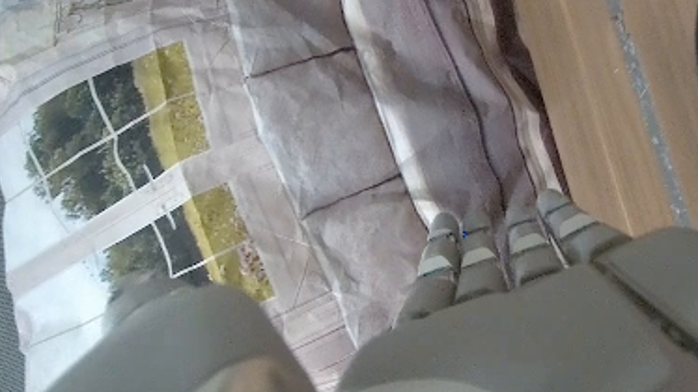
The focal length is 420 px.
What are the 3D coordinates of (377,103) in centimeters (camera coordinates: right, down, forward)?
(4.2, -10.8, 53.9)

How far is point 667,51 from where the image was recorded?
203mm

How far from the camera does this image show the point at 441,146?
21.16 inches

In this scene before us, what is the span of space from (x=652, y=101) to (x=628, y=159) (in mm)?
69

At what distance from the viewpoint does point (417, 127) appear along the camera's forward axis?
21.07 inches

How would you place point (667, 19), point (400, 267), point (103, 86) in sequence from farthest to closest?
point (103, 86), point (400, 267), point (667, 19)

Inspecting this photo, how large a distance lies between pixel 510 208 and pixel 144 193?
1.550ft

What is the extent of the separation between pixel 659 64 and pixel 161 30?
596mm

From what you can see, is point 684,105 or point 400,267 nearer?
point 684,105

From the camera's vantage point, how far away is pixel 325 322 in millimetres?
568

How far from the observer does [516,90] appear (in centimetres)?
52.9

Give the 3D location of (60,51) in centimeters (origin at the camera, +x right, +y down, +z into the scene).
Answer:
(-36.4, -17.4, 64.5)

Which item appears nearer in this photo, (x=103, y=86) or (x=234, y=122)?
(x=234, y=122)

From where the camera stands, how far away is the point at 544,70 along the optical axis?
0.465 m

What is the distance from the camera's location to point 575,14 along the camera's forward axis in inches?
12.75

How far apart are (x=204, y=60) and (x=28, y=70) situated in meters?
0.234

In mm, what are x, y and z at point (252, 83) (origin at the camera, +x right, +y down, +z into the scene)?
(-114, -132, 573)

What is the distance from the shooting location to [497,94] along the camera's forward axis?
20.61 inches

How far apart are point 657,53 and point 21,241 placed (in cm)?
80.6

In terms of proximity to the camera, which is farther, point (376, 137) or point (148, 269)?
point (148, 269)

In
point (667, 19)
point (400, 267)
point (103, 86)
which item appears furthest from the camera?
point (103, 86)

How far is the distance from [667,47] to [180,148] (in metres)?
0.525

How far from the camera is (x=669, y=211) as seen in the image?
24.2cm
